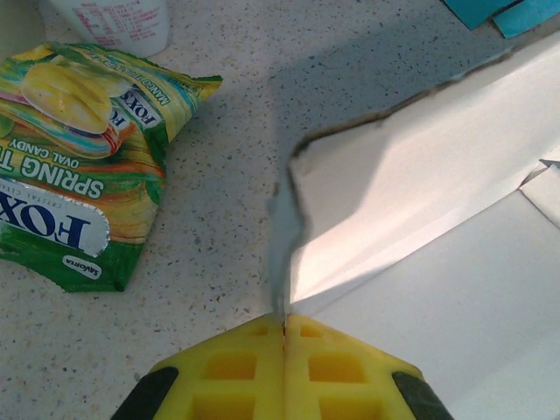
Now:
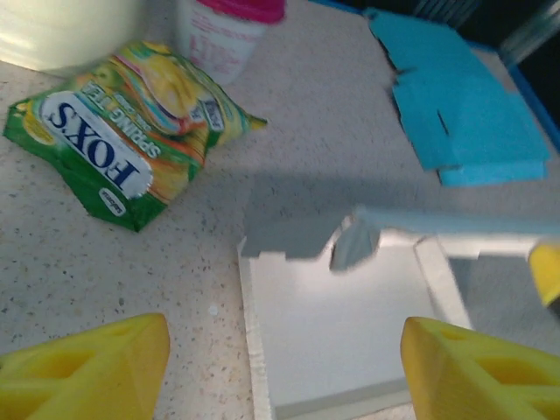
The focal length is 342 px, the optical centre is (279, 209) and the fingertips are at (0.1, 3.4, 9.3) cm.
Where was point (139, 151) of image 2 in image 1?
[79, 197]
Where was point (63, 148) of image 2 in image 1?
[3, 230]
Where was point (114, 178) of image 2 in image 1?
[67, 241]
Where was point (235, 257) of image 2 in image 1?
[250, 268]
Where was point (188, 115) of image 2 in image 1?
[110, 124]
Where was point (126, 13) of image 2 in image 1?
out of view
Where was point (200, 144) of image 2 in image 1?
[144, 154]
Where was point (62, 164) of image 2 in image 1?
[7, 249]
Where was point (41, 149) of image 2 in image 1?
out of view
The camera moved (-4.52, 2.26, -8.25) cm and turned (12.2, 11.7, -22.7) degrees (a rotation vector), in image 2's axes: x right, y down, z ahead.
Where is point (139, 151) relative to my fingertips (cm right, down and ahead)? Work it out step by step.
In image 1: (79, 197)
Lens distortion: small
Corrected for the turn = (79, 197) rotated by (-12.2, -11.7, 22.7) degrees = (-15, 169)
Disparity in x = -15 − 139 = -154 px
Pixels from centre = -15 − 279 = -294 px
Depth = (focal length × move right − pixels from centre × move ahead) / disparity = (342 × (-4.52) − (-294) × (-8.25)) / (-154) = (-1545.84 − 2425.5) / (-154) = -3971.34 / (-154) = 25.8 cm
Right of the camera = (x − centre x) × depth / focal length = (139 − 279) × 25.8 / 342 = -10.6 cm
Down from the camera = (y − centre y) × depth / focal length = (151 − 209) × 25.8 / 342 = -4.4 cm
Offset = (right, down, depth) − fingertips = (-10.6, -4.4, 25.8) − (0.1, 3.4, 9.3) = (-10.7, -7.8, 16.5) cm
Would the fingertips close on that exact spot? no
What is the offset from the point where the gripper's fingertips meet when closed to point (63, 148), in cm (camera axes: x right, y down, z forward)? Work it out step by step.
In image 1: (3, 230)
Lens distortion: small
Corrected for the turn = (3, 230) rotated by (-12.2, -11.7, 22.7) degrees = (-134, 165)
Disparity in x = -134 − 63 = -197 px
Pixels from centre = -134 − 279 = -413 px
Depth = (focal length × move right − pixels from centre × move ahead) / disparity = (342 × (-4.52) − (-413) × (-8.25)) / (-197) = (-1545.84 − 3407.25) / (-197) = -4953.09 / (-197) = 25.1 cm
Right of the camera ≈ -16.1 cm
Down from the camera ≈ -4.6 cm
Offset = (right, down, depth) − fingertips = (-16.1, -4.6, 25.1) − (0.1, 3.4, 9.3) = (-16.2, -8.0, 15.8) cm
Would the fingertips close on that exact spot? no
